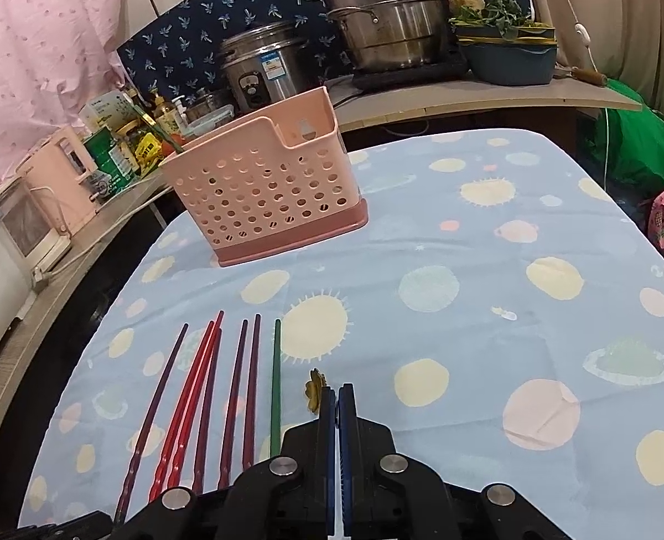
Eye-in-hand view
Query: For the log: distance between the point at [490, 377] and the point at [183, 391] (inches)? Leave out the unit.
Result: 9.6
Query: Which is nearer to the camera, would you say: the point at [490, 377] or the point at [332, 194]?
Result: point at [490, 377]
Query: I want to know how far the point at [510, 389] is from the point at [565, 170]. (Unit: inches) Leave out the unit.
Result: 12.4
